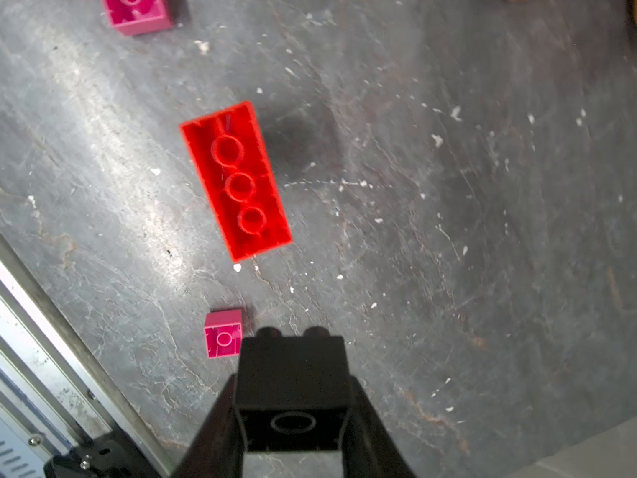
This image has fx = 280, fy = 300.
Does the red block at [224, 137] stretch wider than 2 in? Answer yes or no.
no

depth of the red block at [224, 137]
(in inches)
4.8 in

